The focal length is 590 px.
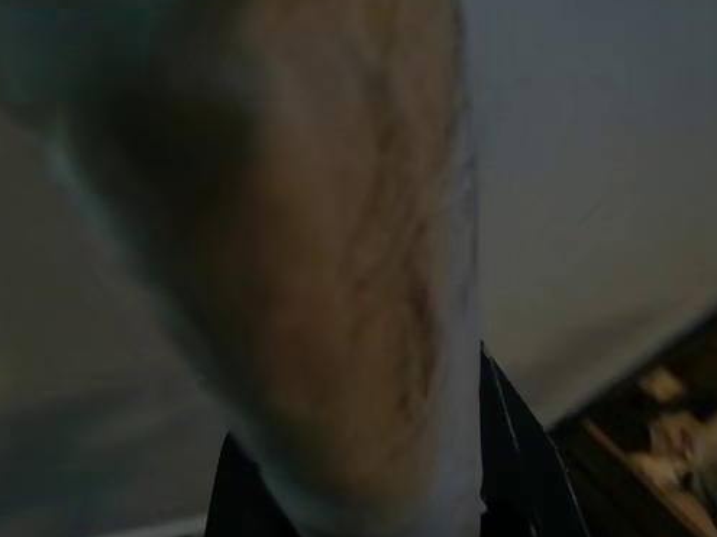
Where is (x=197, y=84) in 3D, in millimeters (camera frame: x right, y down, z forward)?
(-21, -24, 76)

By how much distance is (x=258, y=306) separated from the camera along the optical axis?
0.245 ft

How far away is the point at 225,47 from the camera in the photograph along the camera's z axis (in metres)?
0.074

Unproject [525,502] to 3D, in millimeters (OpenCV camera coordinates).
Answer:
(18, 25, 64)

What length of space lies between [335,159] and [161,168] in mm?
25

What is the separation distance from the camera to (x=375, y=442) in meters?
0.065

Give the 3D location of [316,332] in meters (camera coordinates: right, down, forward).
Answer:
(-0.005, 0.008, 0.071)

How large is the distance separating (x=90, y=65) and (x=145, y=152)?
0.018 metres

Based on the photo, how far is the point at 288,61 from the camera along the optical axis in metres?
0.074

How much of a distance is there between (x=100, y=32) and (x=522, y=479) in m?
0.081

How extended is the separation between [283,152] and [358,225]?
0.043ft

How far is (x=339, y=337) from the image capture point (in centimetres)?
7.1

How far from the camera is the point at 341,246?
7.4 centimetres

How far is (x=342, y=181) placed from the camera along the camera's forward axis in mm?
75

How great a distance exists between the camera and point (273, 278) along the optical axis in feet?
0.244

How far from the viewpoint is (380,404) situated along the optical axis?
67 mm

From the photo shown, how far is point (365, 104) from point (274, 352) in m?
0.034

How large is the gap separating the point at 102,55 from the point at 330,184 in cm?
4.0
